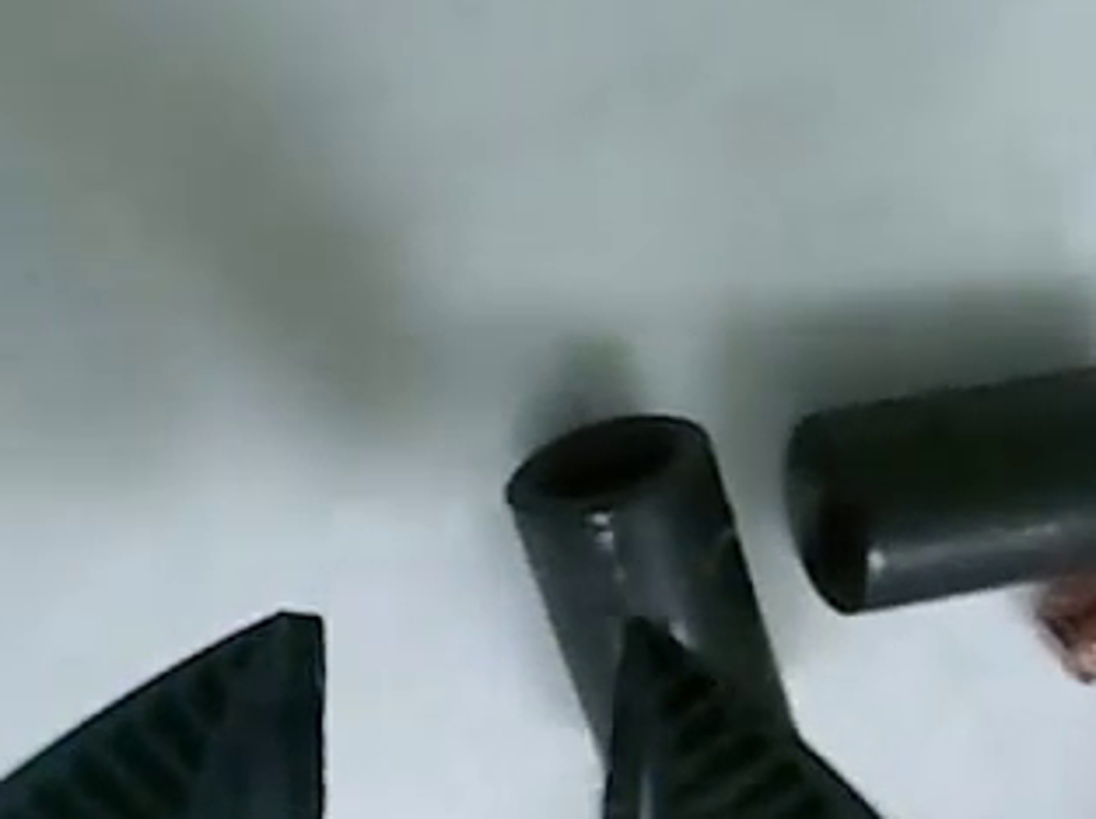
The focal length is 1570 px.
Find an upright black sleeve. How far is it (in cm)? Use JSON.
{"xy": [618, 502], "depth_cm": 13.2}
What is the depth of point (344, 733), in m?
0.146
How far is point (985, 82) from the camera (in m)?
0.140
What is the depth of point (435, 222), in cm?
13.4
